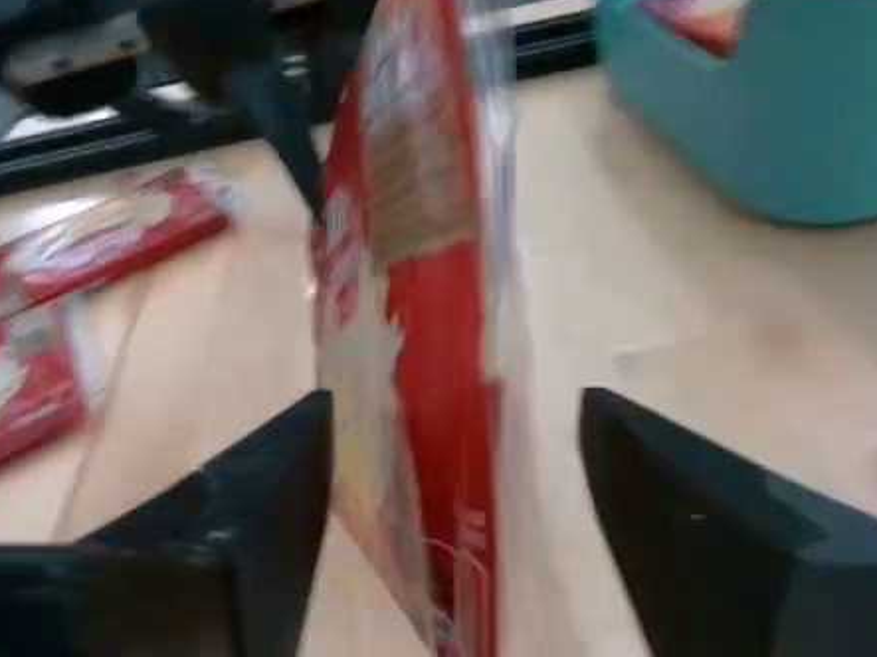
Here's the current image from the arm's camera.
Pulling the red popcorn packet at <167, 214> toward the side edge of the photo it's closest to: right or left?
left
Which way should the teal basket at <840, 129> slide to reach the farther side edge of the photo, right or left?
left
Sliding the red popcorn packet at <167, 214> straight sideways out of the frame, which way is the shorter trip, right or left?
left
